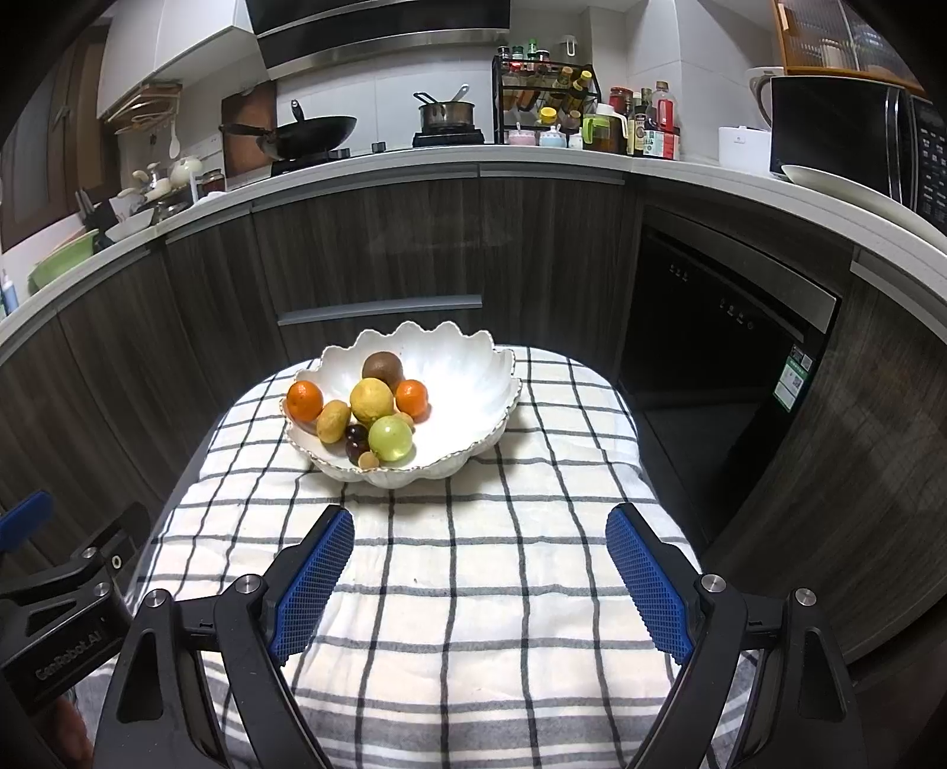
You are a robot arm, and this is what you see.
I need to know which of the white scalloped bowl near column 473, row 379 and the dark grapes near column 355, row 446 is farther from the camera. The white scalloped bowl, I'd say.
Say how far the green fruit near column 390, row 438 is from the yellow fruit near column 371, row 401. Somewhere around 6.1 cm.
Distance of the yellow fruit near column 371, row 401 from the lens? Somewhere near 40.8 cm.
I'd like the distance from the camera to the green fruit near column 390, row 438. Depth: 37.4 cm.
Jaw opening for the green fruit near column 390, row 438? I'd put it at 4.7 cm.
